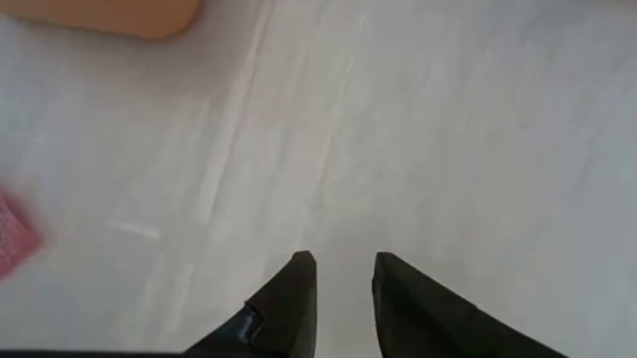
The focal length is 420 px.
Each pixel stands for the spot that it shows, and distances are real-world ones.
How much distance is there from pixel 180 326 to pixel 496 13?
0.221m

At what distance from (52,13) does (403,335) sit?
21.9 centimetres

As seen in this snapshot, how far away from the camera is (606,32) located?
0.209 m

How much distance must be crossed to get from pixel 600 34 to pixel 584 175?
6.8cm

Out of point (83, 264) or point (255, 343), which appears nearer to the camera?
point (255, 343)

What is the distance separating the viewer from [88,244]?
214 mm

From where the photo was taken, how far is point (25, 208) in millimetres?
220

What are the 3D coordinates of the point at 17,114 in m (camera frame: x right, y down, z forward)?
(-0.171, -0.037, 0.229)

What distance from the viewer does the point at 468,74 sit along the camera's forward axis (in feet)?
0.693

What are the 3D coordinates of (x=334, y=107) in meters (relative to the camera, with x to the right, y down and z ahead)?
(0.008, -0.036, 0.214)

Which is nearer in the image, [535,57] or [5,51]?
[535,57]

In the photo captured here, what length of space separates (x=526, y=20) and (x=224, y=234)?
18.2 cm

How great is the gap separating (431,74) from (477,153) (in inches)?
1.75

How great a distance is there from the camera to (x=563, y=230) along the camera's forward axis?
19.7 cm

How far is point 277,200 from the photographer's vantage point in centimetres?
21.0

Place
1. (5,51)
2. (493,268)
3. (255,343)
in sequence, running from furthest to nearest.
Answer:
(5,51) → (493,268) → (255,343)

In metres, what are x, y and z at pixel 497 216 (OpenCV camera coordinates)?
(0.084, 0.018, 0.200)

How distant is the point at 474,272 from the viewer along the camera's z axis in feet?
0.649

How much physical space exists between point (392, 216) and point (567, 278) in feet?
0.271

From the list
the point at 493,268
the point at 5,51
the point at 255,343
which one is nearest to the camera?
the point at 255,343

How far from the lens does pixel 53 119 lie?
22.6 cm

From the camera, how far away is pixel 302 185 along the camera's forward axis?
0.210 metres

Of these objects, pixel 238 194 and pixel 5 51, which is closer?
pixel 238 194
